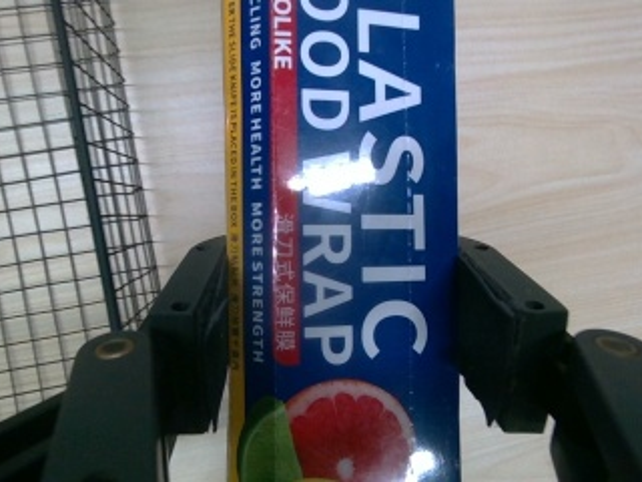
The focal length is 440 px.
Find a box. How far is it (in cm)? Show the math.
Pixel: (340, 65)
Opposite edges: (230, 242), (457, 239)
Span in the image = sqrt((457 - 230)^2 + (242 - 239)^2) = 227 px
Physical span ≈ 4.8 cm
Distance = focal length * physical span / span in the image = 440 * 4.8 / 227 = 9.3 cm
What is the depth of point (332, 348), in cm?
8.5
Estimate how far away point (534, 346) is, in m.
0.07
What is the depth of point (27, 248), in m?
0.21
